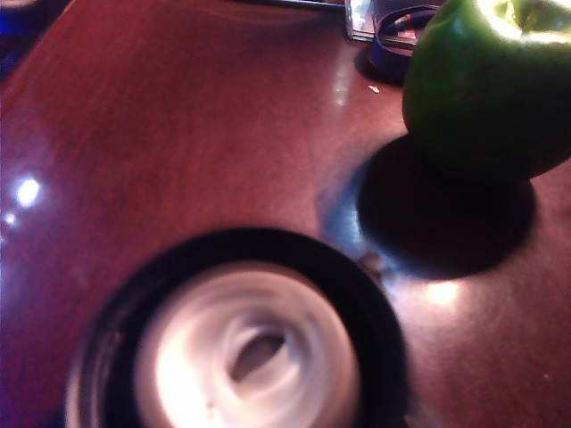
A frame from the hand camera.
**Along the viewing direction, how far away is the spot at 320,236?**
153 millimetres.

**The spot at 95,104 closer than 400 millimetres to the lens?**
Yes.

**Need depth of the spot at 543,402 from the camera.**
120 millimetres.

